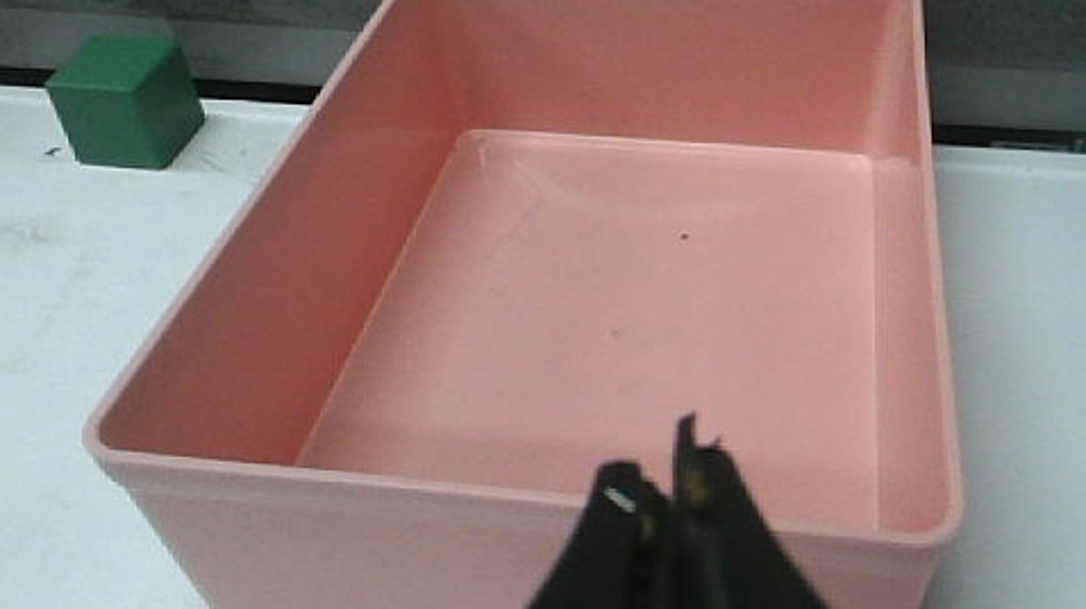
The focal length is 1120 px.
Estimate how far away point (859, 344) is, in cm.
47.4
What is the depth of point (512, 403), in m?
0.452
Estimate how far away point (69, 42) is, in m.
0.631
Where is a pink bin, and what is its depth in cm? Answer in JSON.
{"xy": [498, 514], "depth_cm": 29.9}
